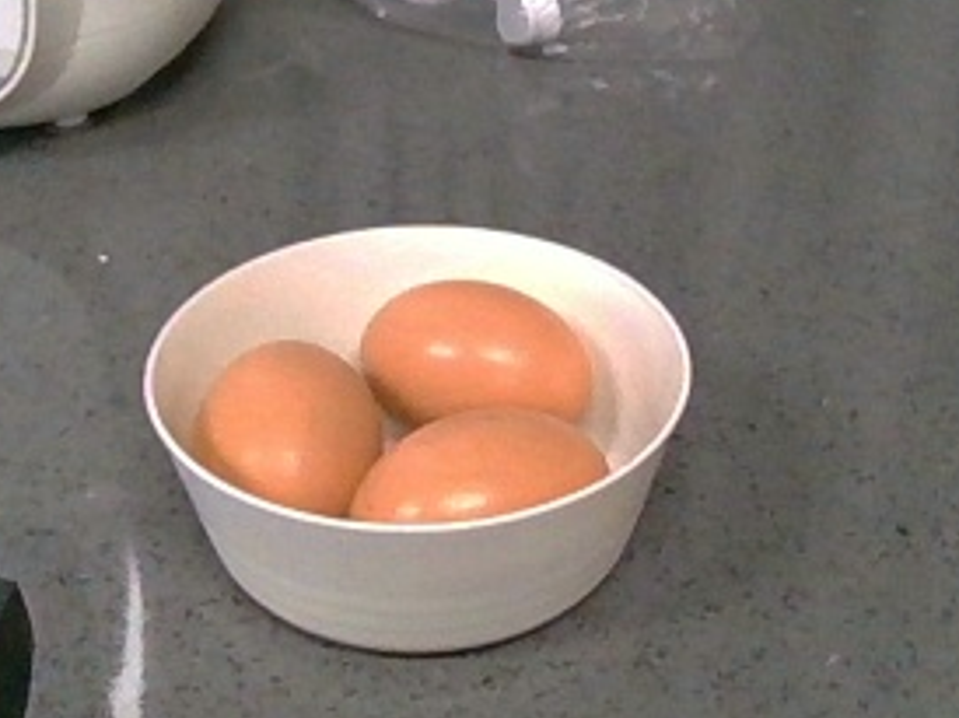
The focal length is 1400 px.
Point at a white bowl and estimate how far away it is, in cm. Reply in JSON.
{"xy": [355, 583], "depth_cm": 27.4}
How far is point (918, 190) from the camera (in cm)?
48.4
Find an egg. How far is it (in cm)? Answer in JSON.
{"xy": [488, 460], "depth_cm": 28.0}
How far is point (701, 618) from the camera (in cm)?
30.1
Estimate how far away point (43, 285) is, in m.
0.431
